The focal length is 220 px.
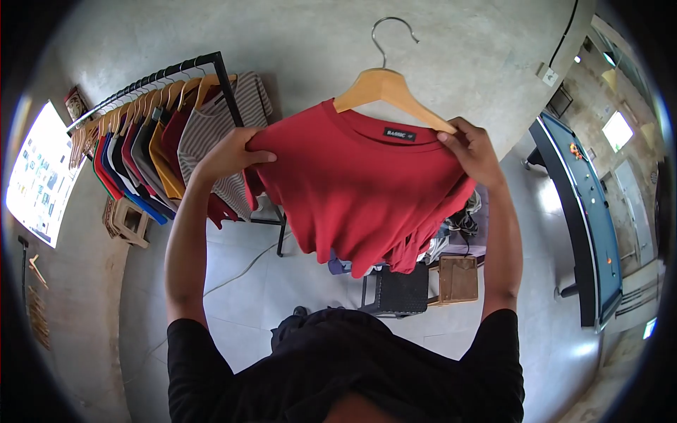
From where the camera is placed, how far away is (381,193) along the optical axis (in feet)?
1.486

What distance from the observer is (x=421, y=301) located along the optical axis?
1.012m

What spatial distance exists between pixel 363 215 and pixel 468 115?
2.626 ft

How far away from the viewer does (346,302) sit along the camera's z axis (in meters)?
1.399

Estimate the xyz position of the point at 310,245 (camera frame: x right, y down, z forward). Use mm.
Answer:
(-108, 123, 753)

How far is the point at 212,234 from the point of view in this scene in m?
1.502

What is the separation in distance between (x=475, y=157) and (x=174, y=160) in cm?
79.7

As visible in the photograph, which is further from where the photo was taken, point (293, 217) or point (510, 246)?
point (293, 217)

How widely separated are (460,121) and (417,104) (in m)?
0.080

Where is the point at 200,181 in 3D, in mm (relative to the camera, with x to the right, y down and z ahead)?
(-219, -45, 282)

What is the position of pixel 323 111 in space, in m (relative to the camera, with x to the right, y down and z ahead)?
(-0.025, -0.137, 0.279)

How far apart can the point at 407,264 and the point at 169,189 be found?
105.1cm

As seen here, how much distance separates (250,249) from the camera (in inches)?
59.41

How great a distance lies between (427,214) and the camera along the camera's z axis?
1.592 ft

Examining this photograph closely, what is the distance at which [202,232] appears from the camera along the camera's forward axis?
0.306m

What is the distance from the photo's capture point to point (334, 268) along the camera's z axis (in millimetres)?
972

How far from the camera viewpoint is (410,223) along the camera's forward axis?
1.730 ft

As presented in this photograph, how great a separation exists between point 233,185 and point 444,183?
0.820 meters

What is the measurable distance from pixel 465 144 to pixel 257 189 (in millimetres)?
451
